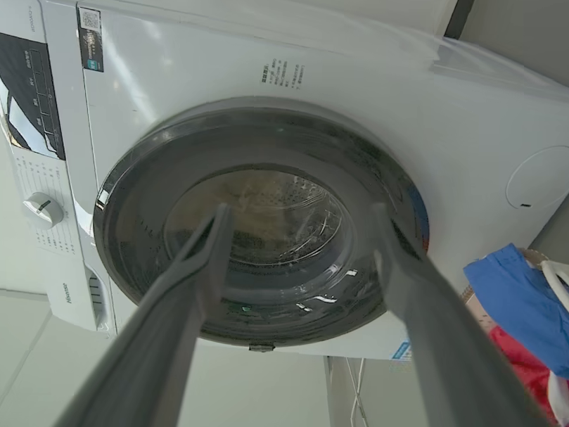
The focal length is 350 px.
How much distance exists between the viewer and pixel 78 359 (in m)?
1.362

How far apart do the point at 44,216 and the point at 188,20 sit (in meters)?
0.362

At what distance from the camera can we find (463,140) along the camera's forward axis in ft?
1.485

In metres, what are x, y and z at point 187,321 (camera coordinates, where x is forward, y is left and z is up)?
(0.079, 0.022, -0.024)

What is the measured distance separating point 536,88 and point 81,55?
1.909 ft

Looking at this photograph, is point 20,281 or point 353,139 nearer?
point 353,139

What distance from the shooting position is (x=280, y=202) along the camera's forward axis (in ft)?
1.837

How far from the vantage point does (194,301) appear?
3.30 inches

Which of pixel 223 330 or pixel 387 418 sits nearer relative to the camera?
pixel 223 330

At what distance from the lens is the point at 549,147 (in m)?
0.465

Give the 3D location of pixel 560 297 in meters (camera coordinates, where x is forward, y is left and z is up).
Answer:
(0.362, -0.296, -0.090)

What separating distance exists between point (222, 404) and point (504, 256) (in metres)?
1.227

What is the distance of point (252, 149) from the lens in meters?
0.417

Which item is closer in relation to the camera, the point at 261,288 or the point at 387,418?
the point at 261,288

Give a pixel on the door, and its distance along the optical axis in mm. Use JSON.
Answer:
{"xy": [137, 248], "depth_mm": 526}

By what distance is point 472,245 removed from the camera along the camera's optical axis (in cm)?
57.3

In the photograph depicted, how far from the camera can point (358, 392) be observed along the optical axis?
1337 mm

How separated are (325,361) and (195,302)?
1.587 meters
